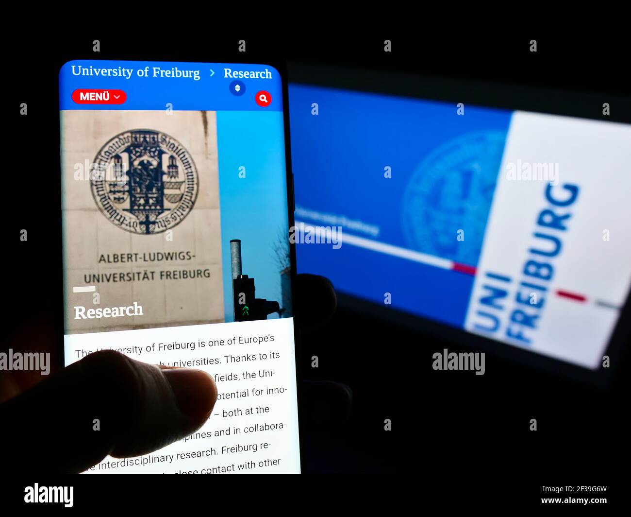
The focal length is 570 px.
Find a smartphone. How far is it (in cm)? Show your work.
Location: (185, 246)
Endpoints: (144, 63), (236, 471)
Span in pixels = √((236 − 144)² + (471 − 63)²) = 418 px
True span ≈ 13.0 cm
Depth = focal length × true span ÷ span in pixels = 570 × 13.0 ÷ 418 = 17.7 cm
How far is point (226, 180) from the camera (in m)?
0.182
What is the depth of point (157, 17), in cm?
23.6
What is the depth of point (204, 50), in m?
0.180
